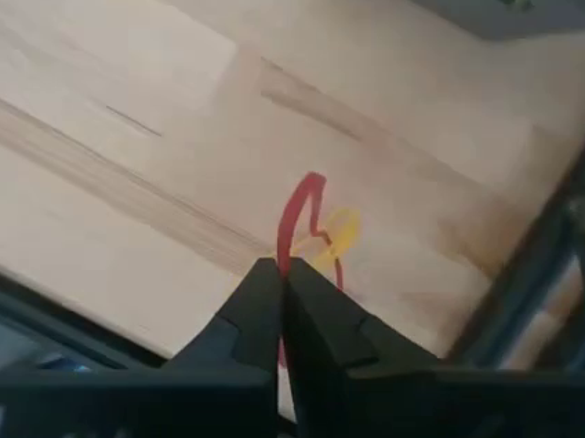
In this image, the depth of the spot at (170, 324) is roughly 28 cm.
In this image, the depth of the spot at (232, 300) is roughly 8 cm.
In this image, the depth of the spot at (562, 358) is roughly 29 cm.
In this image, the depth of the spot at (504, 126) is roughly 28 cm.
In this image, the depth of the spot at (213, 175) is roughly 26 cm.
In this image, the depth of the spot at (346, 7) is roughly 25 cm.
